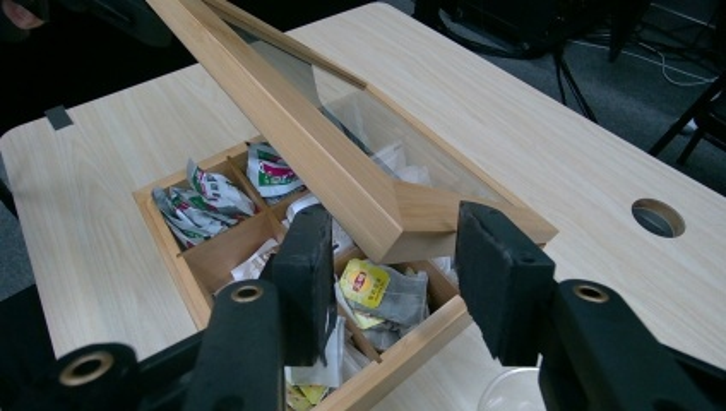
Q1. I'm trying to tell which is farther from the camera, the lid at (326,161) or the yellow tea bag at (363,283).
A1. yellow tea bag

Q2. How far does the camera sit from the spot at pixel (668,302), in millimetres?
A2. 324

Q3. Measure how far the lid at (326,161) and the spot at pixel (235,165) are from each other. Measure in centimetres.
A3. 23.3

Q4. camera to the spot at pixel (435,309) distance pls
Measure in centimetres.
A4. 27.8

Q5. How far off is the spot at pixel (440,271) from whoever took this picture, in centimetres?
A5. 25.8

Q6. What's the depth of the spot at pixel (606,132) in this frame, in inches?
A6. 18.1

